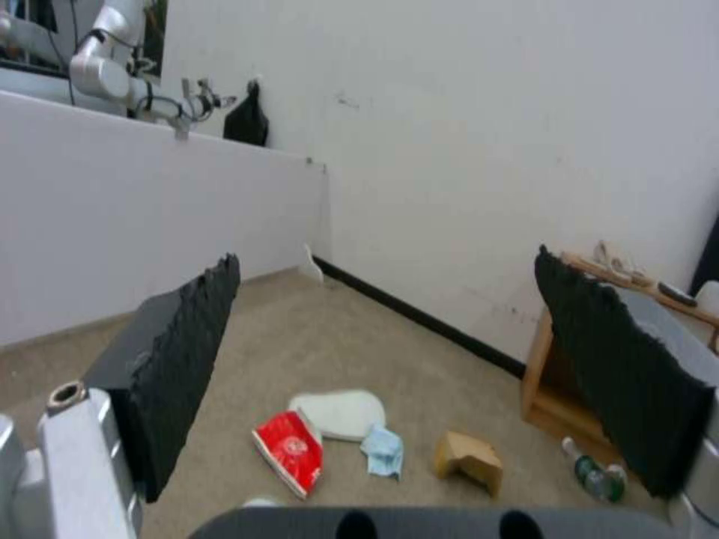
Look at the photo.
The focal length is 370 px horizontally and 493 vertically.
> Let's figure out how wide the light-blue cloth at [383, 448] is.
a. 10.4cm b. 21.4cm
a.
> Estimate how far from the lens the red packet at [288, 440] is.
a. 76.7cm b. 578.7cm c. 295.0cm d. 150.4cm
a.
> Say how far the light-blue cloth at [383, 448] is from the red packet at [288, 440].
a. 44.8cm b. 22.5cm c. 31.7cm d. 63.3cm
b.
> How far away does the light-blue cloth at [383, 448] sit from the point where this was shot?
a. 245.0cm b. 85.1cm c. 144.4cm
b.
